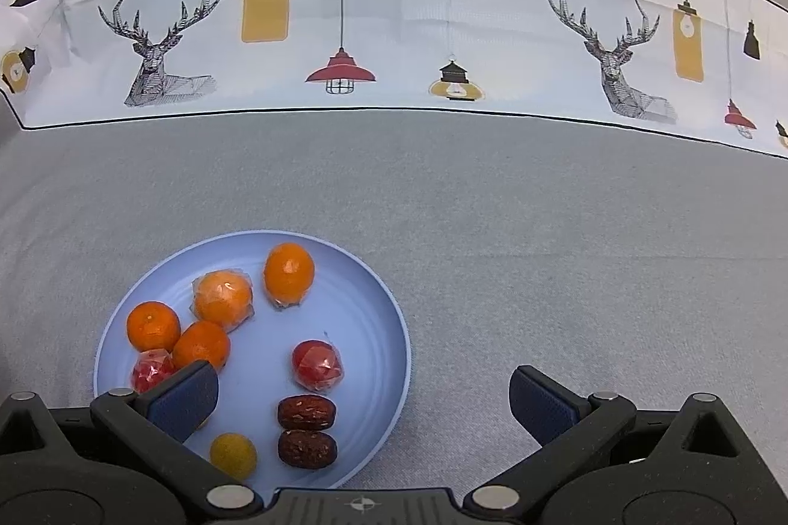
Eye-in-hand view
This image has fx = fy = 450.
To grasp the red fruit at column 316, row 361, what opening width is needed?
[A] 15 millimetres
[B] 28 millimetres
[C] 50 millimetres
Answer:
[B] 28 millimetres
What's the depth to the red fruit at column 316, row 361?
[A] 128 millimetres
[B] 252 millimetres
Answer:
[B] 252 millimetres
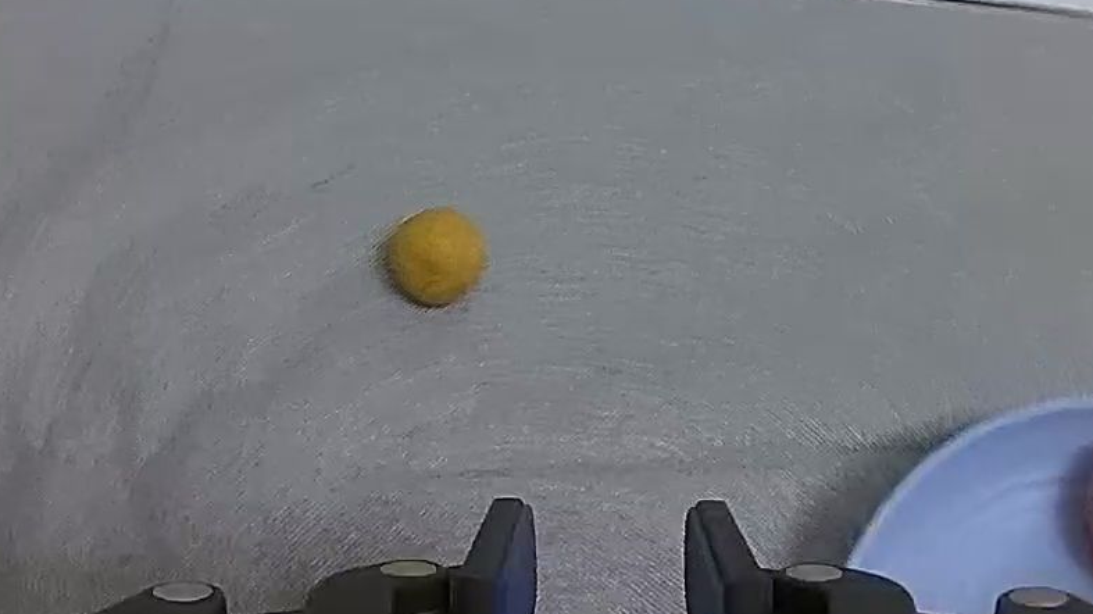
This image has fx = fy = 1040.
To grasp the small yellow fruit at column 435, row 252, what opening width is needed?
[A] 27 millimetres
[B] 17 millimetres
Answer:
[A] 27 millimetres
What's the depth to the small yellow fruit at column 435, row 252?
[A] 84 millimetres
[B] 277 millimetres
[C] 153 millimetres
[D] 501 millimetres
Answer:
[B] 277 millimetres
